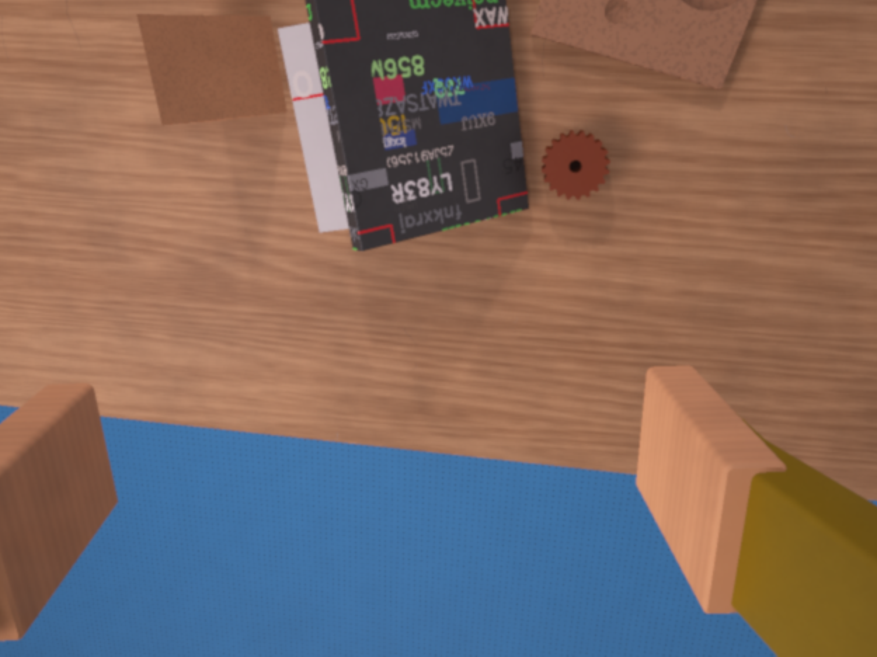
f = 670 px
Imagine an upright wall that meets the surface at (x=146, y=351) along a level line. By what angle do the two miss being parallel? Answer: about 90 deg
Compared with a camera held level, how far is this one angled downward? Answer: about 69 deg
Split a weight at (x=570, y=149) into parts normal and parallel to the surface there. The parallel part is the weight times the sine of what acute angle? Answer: about 0 deg
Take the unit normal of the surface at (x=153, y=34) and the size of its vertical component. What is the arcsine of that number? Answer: about 32 deg
